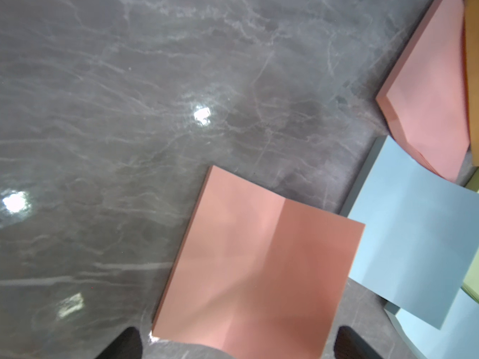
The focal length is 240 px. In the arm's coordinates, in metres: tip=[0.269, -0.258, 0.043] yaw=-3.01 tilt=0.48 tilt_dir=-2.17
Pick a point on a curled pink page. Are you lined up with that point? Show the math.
Curled pink page: at (255, 285)
Spot straight below the gripper: (224, 309)
Error right in the picture ≈ 0.014 m
Error up in the picture ≈ 0.010 m
Picture right, in the arm's axes = (cos(yaw), sin(yaw)) = (cos(-3.01), sin(-3.01)) = (-0.991, -0.131)
Picture up, in the arm's axes = (-sin(yaw), cos(yaw)) = (0.131, -0.991)
Move = error right × picture right + error up × picture up = 0.014 × (-0.991, -0.131) + 0.010 × (0.131, -0.991) = (-0.013, -0.012) m
New position = tip + move = (0.269, -0.258) + (-0.013, -0.012) = (0.256, -0.270) m
Distance to move = √((-0.013)² + (-0.012)²) = 0.018 m
Lined up (within 0.02 m)? 0.018 < 0.02, so yes
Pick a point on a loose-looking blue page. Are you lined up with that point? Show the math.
Loose-looking blue page: at (457, 349)
Spot straight below the gripper: (224, 309)
Error right in the picture ≈ 0.161 m
Error up in the picture ≈ -0.051 m
Picture right, in the arm's axes = (cos(yaw), sin(yaw)) = (cos(-3.01), sin(-3.01)) = (-0.991, -0.131)
Picture up, in the arm's axes = (-sin(yaw), cos(yaw)) = (0.131, -0.991)
Move = error right × picture right + error up × picture up = 0.161 × (-0.991, -0.131) + (-0.051) × (0.131, -0.991) = (-0.166, 0.029) m
New position = tip + move = (0.269, -0.258) + (-0.166, 0.029) = (0.103, -0.229) m
Distance to move = √((-0.166)² + 0.029²) = 0.169 m
Lined up (within 0.02 m)? 0.169 ≥ 0.02, so no
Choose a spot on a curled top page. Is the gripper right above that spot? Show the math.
Curled top page: at (426, 219)
Spot straight below the gripper: (224, 309)
Error right in the picture ≈ 0.123 m
Error up in the picture ≈ 0.036 m
Picture right, in the arm's axes = (cos(yaw), sin(yaw)) = (cos(-3.01), sin(-3.01)) = (-0.991, -0.131)
Picture up, in the arm's axes = (-sin(yaw), cos(yaw)) = (0.131, -0.991)
Move = error right × picture right + error up × picture up = 0.123 × (-0.991, -0.131) + 0.036 × (0.131, -0.991) = (-0.117, -0.052) m
New position = tip + move = (0.269, -0.258) + (-0.117, -0.052) = (0.152, -0.310) m
Distance to move = √((-0.117)² + (-0.052)²) = 0.128 m
Lined up (within 0.02 m)? 0.128 ≥ 0.02, so no
